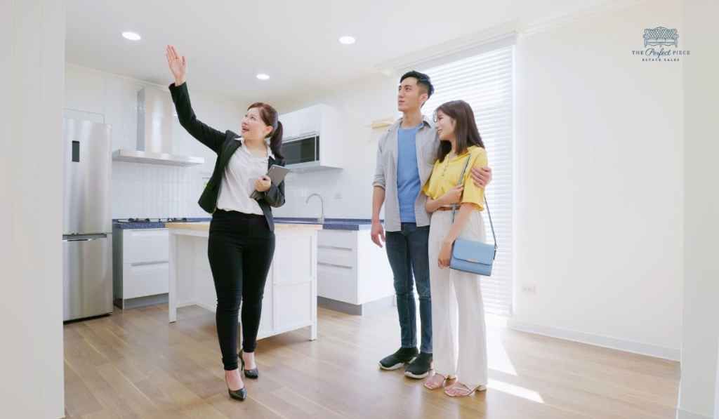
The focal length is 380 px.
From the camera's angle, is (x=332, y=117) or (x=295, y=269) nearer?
(x=295, y=269)

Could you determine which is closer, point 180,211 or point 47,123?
point 47,123

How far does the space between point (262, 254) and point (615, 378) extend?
6.65ft

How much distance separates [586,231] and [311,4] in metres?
2.62

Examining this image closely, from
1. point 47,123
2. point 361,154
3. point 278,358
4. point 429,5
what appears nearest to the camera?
point 47,123

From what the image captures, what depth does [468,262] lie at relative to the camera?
5.58 feet

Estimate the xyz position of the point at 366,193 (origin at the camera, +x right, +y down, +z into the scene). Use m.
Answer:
(0.08, -0.18, 4.28)

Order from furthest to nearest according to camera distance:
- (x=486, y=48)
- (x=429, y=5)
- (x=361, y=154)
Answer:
(x=361, y=154), (x=486, y=48), (x=429, y=5)

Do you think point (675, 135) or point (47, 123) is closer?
point (47, 123)

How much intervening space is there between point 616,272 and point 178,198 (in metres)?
4.55

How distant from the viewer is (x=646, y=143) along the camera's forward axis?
8.34ft

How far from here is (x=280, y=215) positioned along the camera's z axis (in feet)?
17.6

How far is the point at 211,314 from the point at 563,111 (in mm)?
3416

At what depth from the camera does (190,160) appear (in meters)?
4.34

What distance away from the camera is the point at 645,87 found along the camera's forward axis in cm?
255

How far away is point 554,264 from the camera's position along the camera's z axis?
294cm

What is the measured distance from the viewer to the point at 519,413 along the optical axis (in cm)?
167

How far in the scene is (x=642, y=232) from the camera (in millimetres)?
2557

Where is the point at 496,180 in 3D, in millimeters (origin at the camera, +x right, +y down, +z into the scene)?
(1193, -250, 3275)

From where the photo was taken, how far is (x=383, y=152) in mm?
2188

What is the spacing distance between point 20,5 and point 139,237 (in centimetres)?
257

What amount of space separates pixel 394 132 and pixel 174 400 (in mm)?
1762

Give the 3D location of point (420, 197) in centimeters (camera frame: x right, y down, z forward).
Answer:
(32, -6, 202)
